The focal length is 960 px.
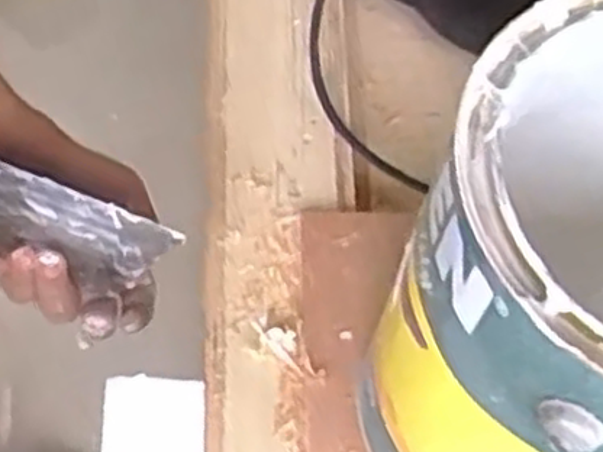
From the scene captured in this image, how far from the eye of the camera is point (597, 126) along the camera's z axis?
438 millimetres

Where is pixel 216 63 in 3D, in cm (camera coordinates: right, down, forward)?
(-5.4, -10.1, 60.8)

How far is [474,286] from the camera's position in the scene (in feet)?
0.991

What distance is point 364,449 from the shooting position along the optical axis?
1.517 feet

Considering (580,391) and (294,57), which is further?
(294,57)

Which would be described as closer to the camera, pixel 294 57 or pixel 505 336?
pixel 505 336

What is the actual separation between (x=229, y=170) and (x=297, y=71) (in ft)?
0.281

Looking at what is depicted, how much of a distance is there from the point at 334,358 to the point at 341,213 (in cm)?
9.1

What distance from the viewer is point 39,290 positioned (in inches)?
20.57

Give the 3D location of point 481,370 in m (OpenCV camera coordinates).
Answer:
(0.059, 0.048, 0.319)

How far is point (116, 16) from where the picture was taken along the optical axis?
228.5 centimetres

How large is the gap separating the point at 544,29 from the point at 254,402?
0.237 m

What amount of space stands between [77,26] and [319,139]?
1.852 meters

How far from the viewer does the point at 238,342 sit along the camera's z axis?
49.9 centimetres

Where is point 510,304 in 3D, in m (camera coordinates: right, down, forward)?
(0.061, 0.024, 0.287)

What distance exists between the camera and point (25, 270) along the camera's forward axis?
0.523m

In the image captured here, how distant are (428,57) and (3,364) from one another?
0.958 metres

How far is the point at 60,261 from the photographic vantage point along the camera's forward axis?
1.689ft

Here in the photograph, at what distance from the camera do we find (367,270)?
0.518 metres

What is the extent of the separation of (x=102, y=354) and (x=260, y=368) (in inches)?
38.13
